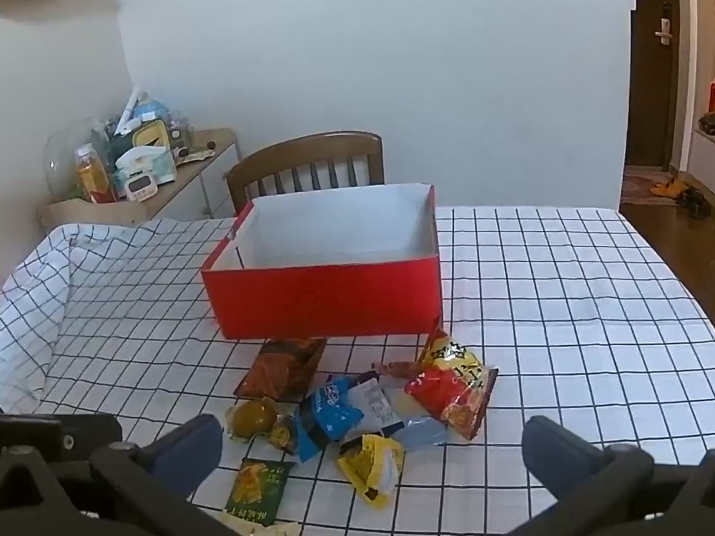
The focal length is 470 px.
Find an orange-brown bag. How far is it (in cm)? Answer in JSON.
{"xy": [280, 366], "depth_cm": 46.5}
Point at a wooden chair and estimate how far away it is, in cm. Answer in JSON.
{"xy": [309, 163], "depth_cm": 125.6}
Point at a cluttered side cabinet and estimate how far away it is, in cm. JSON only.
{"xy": [133, 178], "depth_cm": 99.0}
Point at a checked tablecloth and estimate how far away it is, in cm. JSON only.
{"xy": [559, 322], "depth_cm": 54.3}
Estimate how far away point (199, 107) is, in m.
1.360
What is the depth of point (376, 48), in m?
1.222
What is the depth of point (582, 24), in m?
1.091
